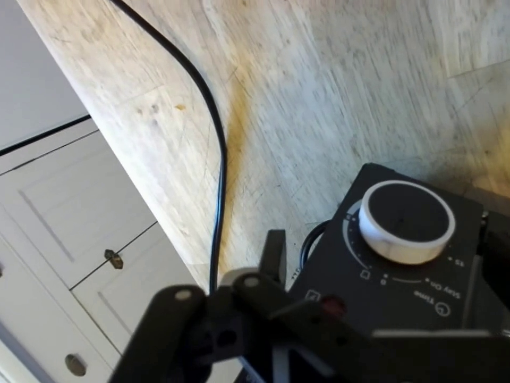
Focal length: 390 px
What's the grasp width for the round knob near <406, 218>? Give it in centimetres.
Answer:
4.2 centimetres
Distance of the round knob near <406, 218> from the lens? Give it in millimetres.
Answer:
179 millimetres
